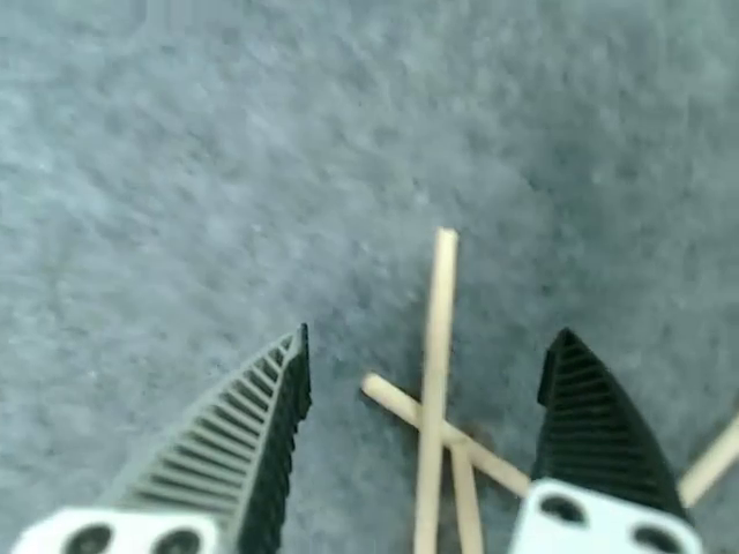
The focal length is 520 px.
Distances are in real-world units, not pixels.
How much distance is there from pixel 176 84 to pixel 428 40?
0.059m

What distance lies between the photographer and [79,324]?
126 mm

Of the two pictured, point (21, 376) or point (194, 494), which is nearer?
point (194, 494)

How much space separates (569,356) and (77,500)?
0.125 meters

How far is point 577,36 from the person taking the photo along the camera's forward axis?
0.411 feet

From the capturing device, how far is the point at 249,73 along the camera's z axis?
12.0cm

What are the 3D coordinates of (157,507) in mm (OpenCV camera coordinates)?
(-31, 34, 78)

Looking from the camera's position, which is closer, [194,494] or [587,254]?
[194,494]

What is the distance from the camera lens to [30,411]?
128 mm

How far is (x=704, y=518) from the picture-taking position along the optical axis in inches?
6.10

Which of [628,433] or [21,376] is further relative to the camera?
[21,376]

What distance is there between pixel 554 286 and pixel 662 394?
4.6 cm

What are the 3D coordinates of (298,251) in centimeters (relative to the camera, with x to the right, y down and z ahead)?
(-1.7, -0.7, 12.8)

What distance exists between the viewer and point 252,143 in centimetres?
12.2

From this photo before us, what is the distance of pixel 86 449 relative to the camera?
0.428ft

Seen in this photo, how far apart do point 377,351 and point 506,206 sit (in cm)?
4.9

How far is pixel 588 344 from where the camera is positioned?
0.140 meters

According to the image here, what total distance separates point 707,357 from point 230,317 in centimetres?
13.0

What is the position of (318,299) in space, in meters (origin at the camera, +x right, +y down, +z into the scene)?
(-0.012, 0.005, 0.130)

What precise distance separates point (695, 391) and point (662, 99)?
80mm

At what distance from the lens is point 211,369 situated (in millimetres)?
130
